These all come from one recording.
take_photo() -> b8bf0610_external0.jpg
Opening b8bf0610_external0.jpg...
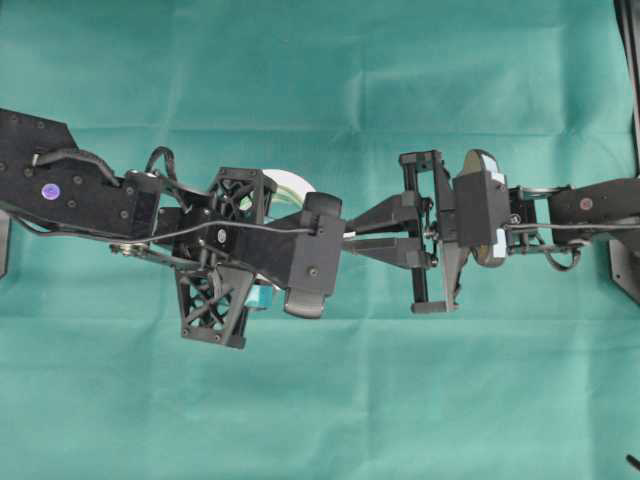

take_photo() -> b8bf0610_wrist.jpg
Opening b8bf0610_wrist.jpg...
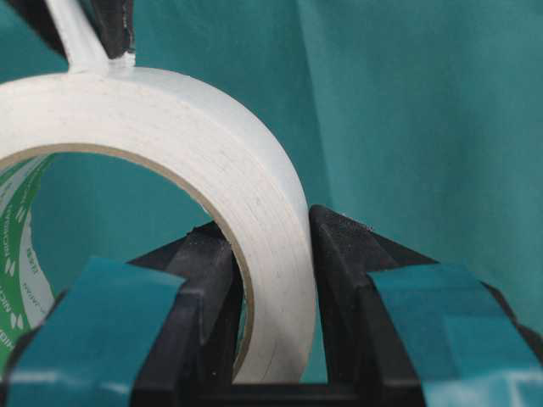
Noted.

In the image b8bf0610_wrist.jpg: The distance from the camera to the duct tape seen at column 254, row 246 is 12.1 cm.
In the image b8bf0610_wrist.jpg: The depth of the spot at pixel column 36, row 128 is 11.2 cm.
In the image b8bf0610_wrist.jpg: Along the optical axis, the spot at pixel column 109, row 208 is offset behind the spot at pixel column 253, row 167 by 20.3 cm.
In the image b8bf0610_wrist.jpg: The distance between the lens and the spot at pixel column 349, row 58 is 30.9 cm.
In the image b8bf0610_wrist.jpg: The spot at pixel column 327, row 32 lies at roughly 30.9 cm from the camera.
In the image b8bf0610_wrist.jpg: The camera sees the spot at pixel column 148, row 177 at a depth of 31.5 cm.
